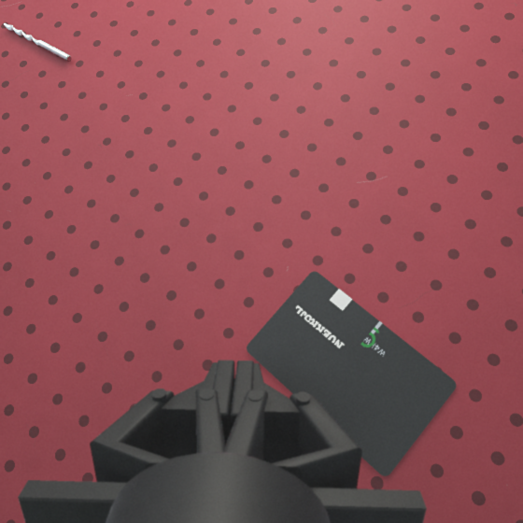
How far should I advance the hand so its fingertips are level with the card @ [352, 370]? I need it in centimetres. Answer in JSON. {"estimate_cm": 3.9}
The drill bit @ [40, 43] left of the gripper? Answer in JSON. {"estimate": true}
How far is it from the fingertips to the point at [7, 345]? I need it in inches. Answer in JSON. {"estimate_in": 5.8}
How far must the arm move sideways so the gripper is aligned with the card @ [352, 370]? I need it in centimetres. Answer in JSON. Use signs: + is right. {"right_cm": 5.2}
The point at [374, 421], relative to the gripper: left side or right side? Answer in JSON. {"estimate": "right"}
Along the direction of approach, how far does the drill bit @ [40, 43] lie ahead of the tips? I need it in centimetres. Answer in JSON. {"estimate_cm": 19.3}
